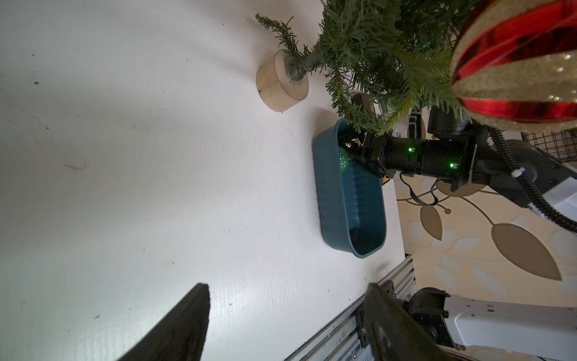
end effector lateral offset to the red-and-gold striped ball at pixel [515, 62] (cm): 10.0 to the right
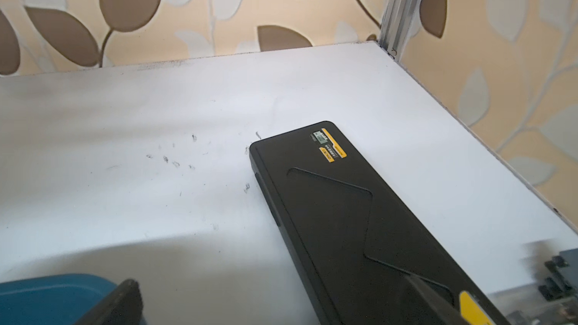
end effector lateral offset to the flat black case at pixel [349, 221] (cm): 6.1 to the right
